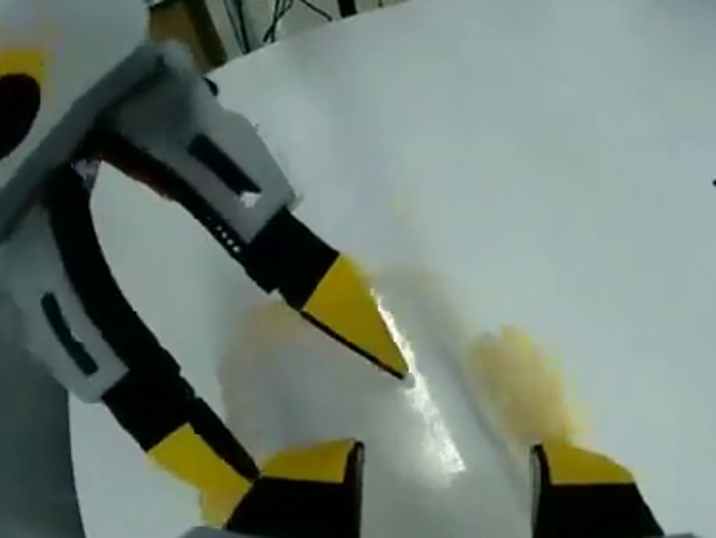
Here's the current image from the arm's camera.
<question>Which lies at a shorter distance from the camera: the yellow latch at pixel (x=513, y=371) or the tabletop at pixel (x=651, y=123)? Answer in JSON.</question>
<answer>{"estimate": "yellow latch"}</answer>
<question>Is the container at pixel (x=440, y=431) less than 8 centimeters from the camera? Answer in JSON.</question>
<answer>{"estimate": false}</answer>
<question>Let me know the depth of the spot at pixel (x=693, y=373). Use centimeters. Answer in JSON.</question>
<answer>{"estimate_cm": 17.4}</answer>
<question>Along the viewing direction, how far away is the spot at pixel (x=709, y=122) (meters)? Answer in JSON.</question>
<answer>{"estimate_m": 0.272}</answer>
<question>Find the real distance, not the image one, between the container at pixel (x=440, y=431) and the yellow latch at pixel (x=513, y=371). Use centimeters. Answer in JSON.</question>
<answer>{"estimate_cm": 5.3}</answer>
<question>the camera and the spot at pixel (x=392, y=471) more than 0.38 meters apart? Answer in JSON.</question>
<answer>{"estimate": false}</answer>
